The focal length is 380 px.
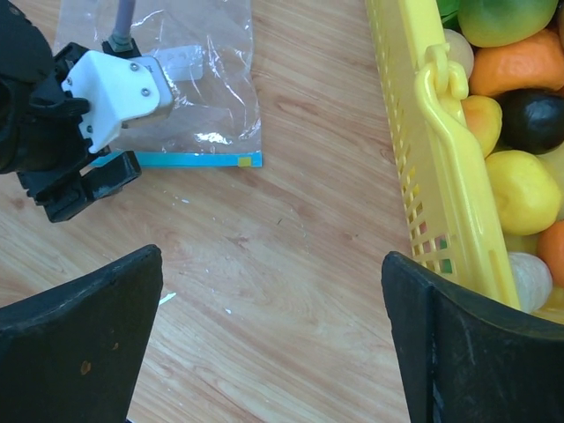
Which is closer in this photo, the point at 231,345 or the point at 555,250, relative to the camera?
the point at 555,250

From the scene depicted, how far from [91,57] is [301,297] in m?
0.27

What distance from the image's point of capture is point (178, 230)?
404 millimetres

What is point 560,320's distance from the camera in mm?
286

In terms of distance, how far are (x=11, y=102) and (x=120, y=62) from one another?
0.08 m

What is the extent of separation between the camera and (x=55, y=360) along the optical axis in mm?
82

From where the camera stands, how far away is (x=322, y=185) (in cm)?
39.6

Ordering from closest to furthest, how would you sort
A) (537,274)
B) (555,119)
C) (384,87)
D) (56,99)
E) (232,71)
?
(56,99) → (537,274) → (555,119) → (384,87) → (232,71)

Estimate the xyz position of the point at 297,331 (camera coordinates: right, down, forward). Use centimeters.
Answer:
(1.5, 11.6, 36.6)

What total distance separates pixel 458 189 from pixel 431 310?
6.1cm

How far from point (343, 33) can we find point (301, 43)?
0.161 ft

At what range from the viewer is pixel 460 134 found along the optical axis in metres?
0.14

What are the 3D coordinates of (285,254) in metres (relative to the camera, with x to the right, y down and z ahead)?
(0.004, 0.043, 0.385)

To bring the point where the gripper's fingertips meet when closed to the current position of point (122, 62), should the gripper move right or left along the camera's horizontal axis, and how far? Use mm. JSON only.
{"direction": "left", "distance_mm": 105}

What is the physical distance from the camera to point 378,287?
1.204 ft

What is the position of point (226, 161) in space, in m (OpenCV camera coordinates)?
(-0.061, -0.054, 0.411)

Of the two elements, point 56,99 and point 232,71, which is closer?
point 56,99

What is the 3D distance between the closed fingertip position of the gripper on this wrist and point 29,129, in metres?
0.21

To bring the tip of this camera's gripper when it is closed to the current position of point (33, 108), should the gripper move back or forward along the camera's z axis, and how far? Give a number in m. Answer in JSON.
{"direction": "forward", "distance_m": 0.108}

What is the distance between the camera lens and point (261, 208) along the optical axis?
15.68 inches

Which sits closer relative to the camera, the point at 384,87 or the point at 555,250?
the point at 555,250

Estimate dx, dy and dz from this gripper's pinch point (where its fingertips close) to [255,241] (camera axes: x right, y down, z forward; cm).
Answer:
(-2.3, 1.4, 24.2)

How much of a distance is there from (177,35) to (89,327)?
430mm

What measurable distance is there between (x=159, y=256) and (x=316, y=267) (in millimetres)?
246

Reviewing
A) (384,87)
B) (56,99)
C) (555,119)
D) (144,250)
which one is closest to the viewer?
(144,250)

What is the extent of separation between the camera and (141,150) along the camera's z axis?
1.403 ft

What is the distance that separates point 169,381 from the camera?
1.214 ft
